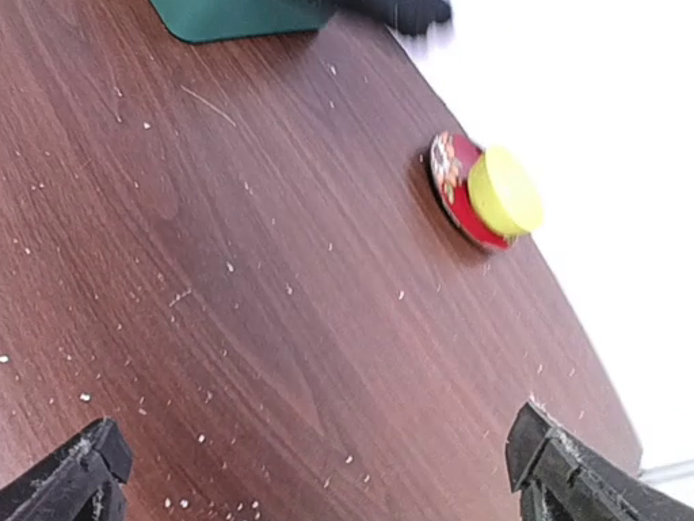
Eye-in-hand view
TCP to the yellow-green bowl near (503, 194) along tool axis:
371 mm
the yellow-green bowl horizontal offset from tool tip:
202 mm to the right
